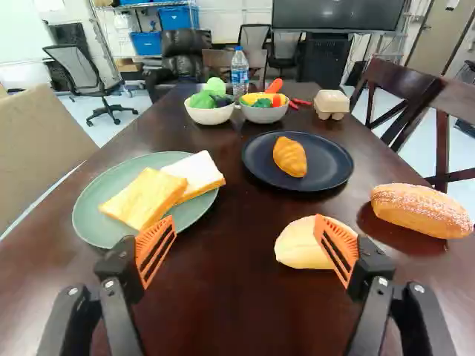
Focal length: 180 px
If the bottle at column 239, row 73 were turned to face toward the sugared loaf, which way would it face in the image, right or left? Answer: right
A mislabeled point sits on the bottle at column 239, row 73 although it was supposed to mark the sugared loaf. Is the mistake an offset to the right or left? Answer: left
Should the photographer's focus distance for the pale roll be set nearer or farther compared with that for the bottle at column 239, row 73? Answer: nearer
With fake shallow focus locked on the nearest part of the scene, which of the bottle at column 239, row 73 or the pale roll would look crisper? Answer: the pale roll
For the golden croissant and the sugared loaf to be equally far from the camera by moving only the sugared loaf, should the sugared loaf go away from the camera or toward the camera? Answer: away from the camera
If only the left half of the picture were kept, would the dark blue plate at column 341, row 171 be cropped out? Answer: yes
